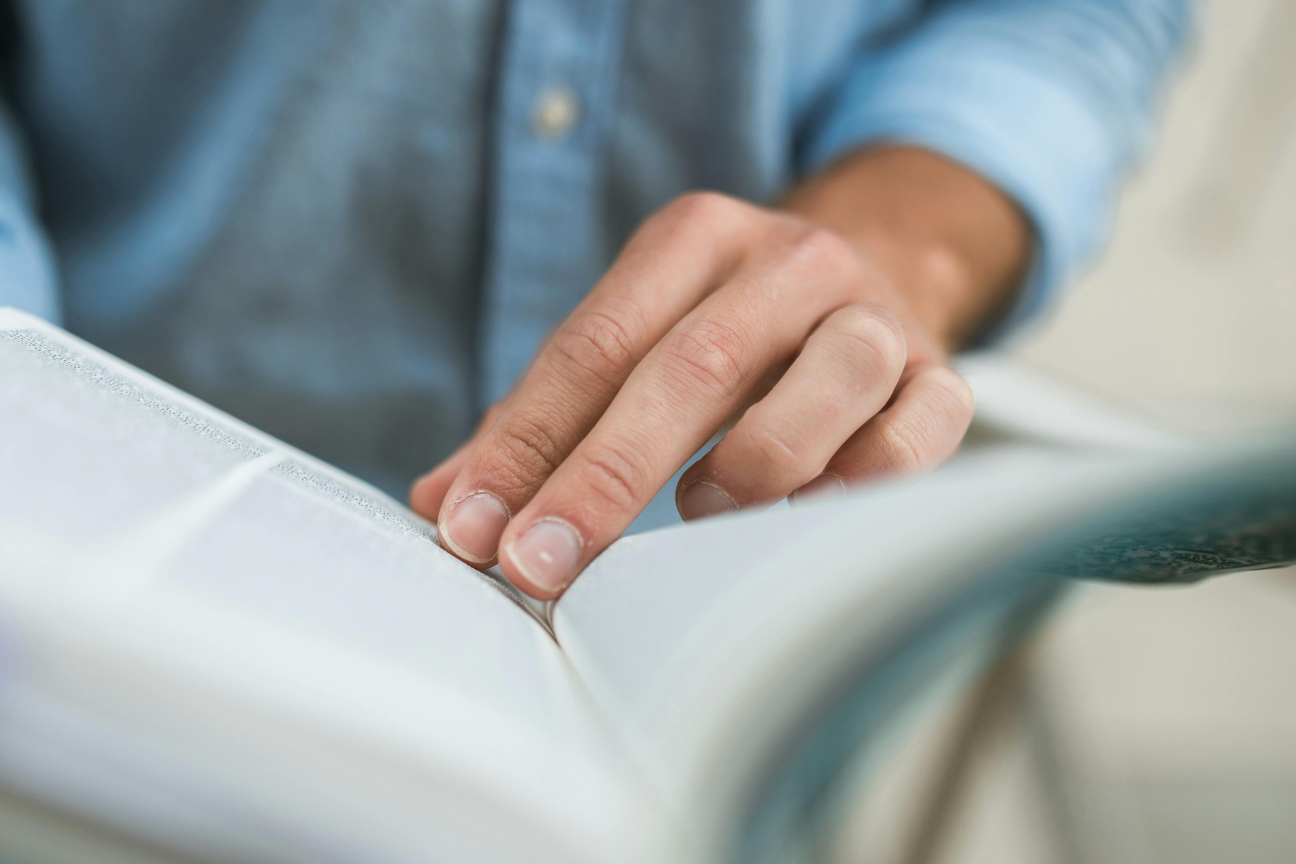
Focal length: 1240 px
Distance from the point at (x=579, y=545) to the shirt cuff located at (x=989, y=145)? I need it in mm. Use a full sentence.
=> The point at (x=579, y=545) lies at a distance from the shirt cuff located at (x=989, y=145) of about 216 millimetres.
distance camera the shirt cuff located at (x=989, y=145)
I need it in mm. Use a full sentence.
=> As far as I can tell, the shirt cuff located at (x=989, y=145) is 351 millimetres from the camera.
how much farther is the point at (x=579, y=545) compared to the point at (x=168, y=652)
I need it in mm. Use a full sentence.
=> Relative to the point at (x=168, y=652), the point at (x=579, y=545) is further back by 76 millimetres.
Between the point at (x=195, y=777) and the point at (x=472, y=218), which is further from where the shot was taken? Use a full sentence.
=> Comparing the point at (x=195, y=777) and the point at (x=472, y=218), the more distant object is the point at (x=472, y=218).
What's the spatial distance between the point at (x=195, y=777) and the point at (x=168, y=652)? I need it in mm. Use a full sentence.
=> The direct distance between the point at (x=195, y=777) and the point at (x=168, y=652) works out to 13 millimetres.
